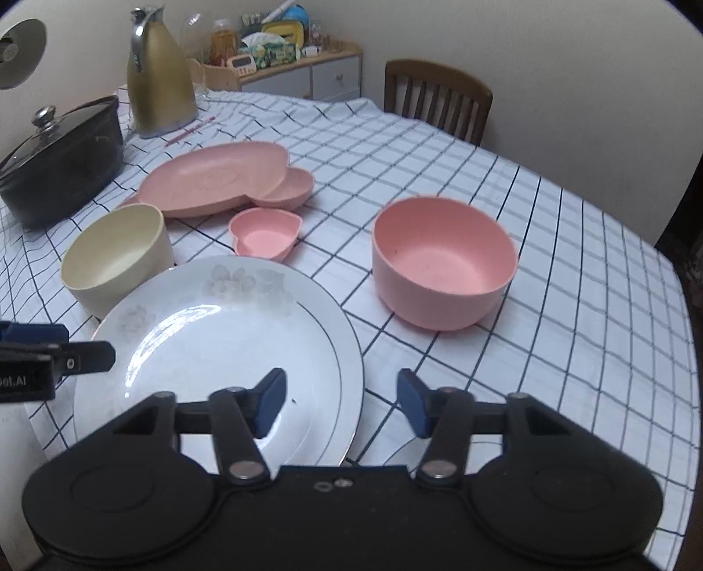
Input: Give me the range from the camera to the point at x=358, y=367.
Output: Maybe 19.8cm.
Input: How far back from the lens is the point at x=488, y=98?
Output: The point at x=488, y=98 sits about 75.9cm away.
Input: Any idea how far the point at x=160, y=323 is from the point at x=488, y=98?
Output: 98.3cm
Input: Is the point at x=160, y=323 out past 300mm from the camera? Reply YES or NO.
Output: NO
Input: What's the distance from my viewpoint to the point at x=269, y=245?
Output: That's 30.3cm.
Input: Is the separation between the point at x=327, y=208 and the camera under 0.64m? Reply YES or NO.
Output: YES
